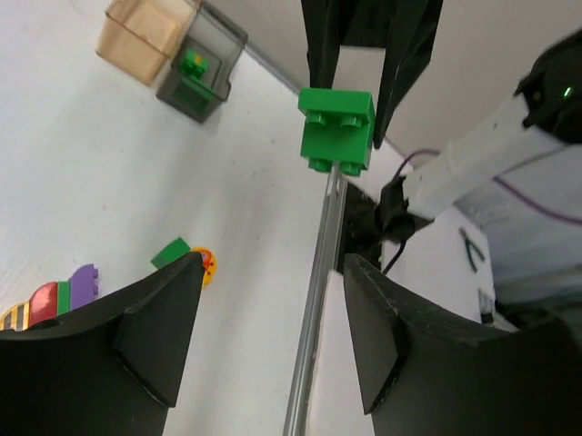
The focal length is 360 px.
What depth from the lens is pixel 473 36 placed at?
627mm

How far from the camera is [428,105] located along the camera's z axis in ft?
2.47

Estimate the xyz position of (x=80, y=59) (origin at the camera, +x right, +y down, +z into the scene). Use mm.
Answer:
(-247, -196, 428)

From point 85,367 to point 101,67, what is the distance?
47.6 cm

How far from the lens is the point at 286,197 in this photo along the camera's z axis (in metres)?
0.57

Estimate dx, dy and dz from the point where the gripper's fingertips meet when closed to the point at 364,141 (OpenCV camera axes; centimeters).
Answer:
(4.2, -5.4, 1.5)

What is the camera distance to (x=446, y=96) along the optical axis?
0.73 metres

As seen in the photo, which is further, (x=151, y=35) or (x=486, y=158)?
(x=151, y=35)

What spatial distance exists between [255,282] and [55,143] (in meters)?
0.28

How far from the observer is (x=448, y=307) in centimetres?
77.8

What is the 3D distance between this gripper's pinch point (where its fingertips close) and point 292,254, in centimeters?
39.2

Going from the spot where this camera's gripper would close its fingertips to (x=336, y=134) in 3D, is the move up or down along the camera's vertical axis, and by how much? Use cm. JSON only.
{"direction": "up", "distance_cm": 5.7}

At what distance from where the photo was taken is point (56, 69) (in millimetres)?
404

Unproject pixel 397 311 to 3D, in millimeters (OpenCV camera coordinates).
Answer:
(27, 22, 85)

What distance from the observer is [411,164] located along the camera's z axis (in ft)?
2.92

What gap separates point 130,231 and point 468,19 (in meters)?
0.64

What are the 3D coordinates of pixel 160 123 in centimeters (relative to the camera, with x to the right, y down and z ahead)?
(-16.3, -13.0, 46.9)

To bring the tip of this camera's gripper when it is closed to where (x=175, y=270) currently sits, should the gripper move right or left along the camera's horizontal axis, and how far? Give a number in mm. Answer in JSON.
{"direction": "left", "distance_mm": 32}

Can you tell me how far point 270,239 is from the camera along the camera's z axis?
20.55 inches

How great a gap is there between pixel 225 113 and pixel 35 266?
33.6 centimetres

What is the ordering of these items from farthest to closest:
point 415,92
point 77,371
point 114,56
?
point 415,92 → point 114,56 → point 77,371

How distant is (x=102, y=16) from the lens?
0.47 m

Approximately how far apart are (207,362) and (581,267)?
2.58 metres

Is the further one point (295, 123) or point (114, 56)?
point (295, 123)

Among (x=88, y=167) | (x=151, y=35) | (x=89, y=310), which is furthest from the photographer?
(x=151, y=35)

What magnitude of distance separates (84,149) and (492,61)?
0.70 m

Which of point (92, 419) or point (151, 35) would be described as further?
point (151, 35)
